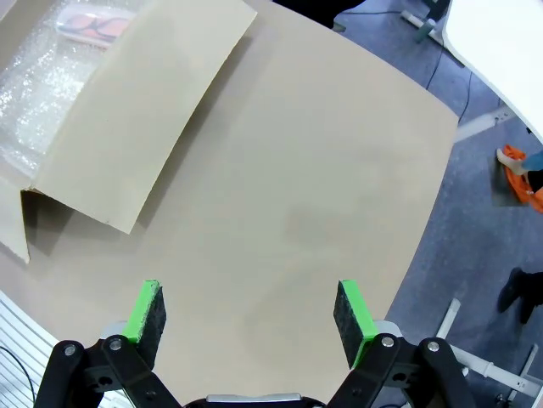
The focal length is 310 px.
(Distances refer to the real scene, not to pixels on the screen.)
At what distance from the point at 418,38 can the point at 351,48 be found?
4.624 ft

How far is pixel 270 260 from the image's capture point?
1.238 ft

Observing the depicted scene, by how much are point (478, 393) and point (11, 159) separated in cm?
227.4

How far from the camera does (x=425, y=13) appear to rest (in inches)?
58.23

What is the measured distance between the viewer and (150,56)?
304 millimetres

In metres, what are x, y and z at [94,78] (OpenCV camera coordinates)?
(-0.193, -0.143, 0.275)

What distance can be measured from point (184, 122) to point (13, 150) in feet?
0.92

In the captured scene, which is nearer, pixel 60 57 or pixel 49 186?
pixel 49 186

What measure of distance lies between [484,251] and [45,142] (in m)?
1.80

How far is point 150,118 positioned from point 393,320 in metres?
1.31

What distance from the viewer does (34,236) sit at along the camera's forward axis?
0.34 meters

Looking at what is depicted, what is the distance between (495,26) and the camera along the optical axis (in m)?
0.51

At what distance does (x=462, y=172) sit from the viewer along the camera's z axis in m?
1.38

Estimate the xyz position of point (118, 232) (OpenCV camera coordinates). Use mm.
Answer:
(-195, 28, 357)

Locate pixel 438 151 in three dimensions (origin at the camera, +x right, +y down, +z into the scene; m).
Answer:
(0.256, -0.090, 0.422)

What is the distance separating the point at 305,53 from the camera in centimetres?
40.7

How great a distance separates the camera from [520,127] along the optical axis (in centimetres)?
149.9

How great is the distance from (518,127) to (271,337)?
6.849 feet

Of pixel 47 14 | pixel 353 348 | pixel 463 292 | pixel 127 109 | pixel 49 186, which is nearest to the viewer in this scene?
pixel 353 348

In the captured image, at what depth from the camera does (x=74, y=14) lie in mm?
347

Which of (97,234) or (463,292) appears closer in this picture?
(97,234)

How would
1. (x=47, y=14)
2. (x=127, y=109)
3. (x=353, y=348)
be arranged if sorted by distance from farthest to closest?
(x=47, y=14) → (x=127, y=109) → (x=353, y=348)

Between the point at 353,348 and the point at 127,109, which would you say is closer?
the point at 353,348
